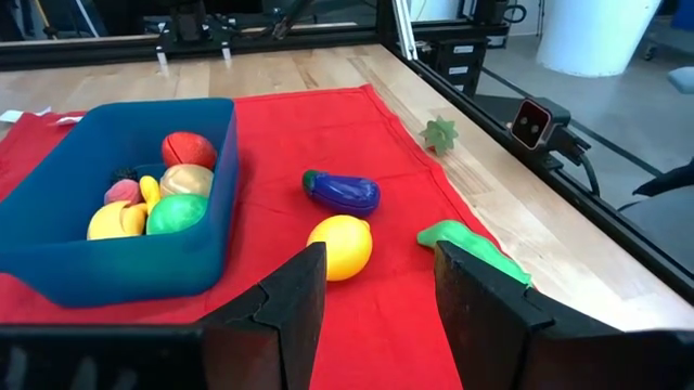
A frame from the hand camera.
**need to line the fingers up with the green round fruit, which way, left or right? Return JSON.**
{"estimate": "left"}

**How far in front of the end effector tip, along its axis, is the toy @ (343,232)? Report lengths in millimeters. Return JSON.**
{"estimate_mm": 116}

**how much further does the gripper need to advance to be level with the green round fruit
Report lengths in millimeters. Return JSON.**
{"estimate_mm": 124}

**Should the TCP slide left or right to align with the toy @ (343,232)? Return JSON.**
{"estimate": "left"}

